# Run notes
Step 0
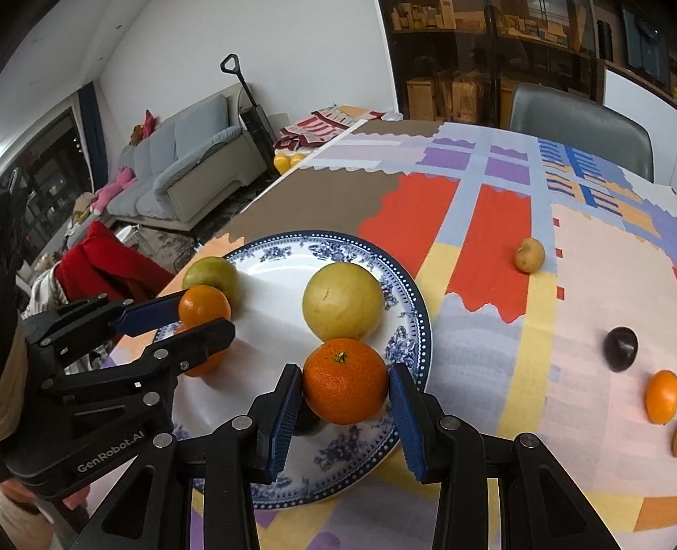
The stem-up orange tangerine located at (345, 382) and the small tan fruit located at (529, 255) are 16.3 centimetres apart.
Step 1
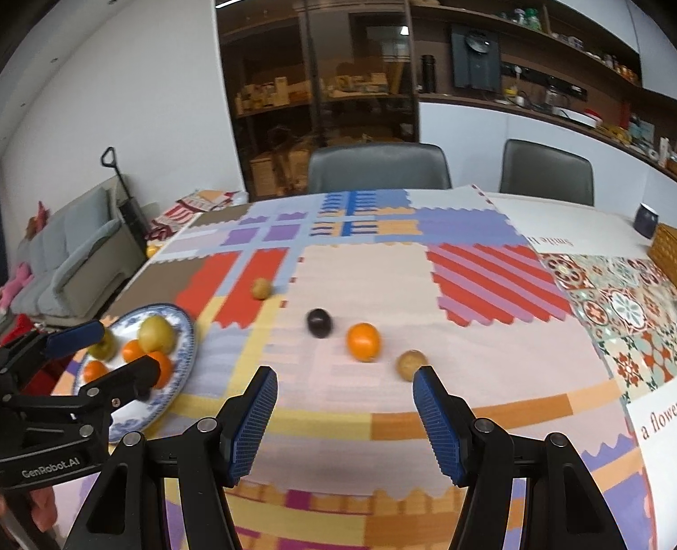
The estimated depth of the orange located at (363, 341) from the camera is 23.9 centimetres.
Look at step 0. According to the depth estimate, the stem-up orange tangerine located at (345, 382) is 10.4 centimetres from the camera.
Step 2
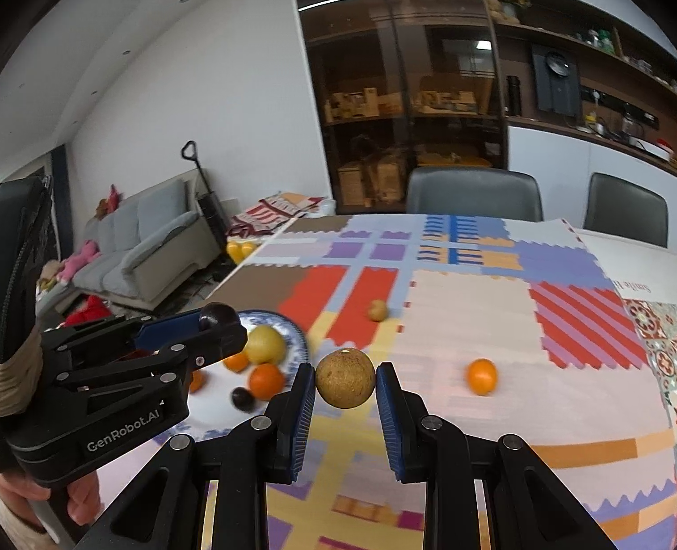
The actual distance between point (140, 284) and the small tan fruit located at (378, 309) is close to 176.5 centimetres.
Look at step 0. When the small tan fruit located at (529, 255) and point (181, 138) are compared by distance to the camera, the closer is the small tan fruit located at (529, 255).
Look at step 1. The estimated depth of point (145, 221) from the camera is 161.3 centimetres.
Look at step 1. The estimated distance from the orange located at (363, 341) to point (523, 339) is 17.5 centimetres.
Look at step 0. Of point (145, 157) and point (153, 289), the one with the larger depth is point (145, 157).
